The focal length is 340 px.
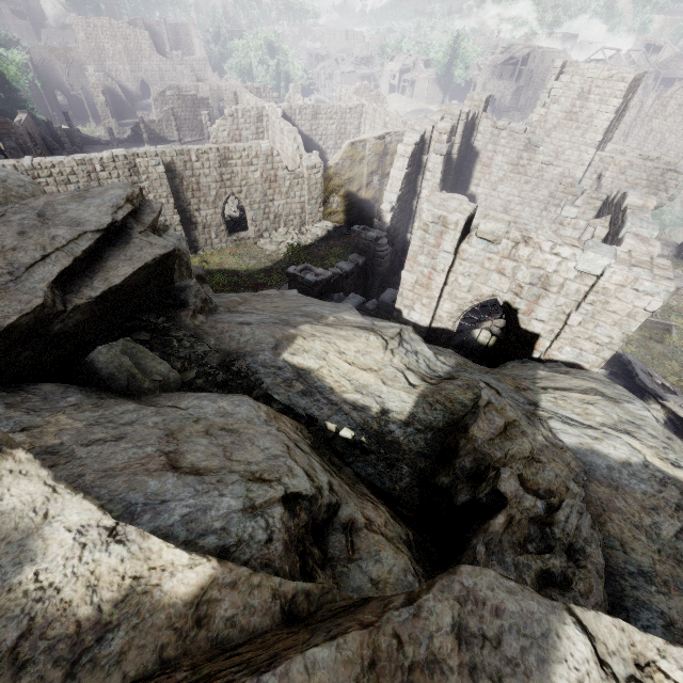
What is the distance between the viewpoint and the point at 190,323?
20.0 feet

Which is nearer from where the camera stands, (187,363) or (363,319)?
(187,363)

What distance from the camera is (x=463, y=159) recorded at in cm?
2522

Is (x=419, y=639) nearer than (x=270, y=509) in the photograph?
Yes

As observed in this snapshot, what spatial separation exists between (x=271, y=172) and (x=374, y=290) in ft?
37.3

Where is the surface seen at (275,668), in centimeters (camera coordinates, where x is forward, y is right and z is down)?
(130, -25, 124)

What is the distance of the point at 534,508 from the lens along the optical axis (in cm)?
345

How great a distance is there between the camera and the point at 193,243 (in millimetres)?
23625

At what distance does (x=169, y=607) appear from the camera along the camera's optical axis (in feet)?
5.63

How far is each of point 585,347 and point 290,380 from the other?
8172 millimetres

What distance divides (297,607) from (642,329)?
22.6 m

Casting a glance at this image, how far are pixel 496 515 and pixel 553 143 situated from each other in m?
31.9

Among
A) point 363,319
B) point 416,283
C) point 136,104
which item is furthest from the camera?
point 136,104

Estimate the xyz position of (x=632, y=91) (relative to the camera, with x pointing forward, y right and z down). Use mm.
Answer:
(24250, 20650, -17771)

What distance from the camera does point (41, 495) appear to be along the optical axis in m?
2.01

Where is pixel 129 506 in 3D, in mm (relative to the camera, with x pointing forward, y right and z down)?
(2480, -1539, 1198)

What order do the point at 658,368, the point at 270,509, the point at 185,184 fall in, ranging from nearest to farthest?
the point at 270,509, the point at 658,368, the point at 185,184

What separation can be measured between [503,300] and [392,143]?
2050 centimetres

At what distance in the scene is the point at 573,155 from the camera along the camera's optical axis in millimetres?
25609

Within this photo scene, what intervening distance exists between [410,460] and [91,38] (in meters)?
83.6

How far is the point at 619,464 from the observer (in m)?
4.58

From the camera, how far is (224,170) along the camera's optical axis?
21516 millimetres

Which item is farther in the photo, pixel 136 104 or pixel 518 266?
pixel 136 104
